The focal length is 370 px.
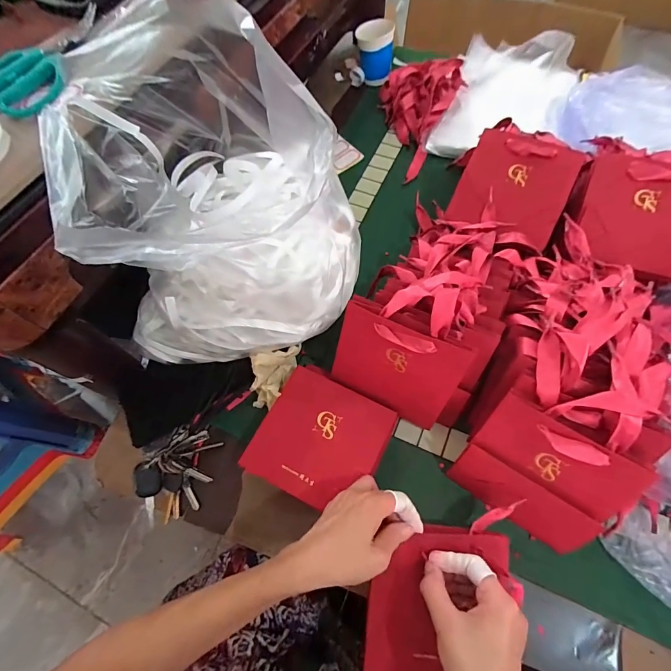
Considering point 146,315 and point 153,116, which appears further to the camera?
point 146,315

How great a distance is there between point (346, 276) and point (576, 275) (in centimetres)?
30.2

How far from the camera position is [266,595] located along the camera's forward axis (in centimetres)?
30.2

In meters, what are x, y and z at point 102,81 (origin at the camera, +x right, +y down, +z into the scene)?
(-0.221, -0.240, 0.357)

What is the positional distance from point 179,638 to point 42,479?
78.5cm

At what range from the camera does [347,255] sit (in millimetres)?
418

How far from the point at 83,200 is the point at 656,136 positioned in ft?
2.719

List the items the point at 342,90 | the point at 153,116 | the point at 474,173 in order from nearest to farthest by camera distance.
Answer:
the point at 153,116
the point at 474,173
the point at 342,90

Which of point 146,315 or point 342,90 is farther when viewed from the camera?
point 342,90

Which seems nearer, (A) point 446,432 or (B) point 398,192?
(A) point 446,432

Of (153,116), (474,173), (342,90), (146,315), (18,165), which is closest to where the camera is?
(18,165)

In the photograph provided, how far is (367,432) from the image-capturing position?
433 millimetres

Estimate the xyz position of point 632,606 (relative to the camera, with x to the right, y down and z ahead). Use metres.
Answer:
(0.302, 0.277, 0.365)

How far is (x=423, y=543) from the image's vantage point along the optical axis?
37.8cm

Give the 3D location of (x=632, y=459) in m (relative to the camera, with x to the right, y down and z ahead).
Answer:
(0.269, 0.114, 0.331)

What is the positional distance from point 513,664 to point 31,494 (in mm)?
1035

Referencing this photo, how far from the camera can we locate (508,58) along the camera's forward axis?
0.701 meters

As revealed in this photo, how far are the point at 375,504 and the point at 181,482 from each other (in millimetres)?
247

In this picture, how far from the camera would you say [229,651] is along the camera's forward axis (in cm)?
39.8

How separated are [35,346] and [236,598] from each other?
0.331 meters

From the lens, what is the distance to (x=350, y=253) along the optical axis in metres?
0.424

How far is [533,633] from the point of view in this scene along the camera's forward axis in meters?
0.365

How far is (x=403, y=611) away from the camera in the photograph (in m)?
0.360
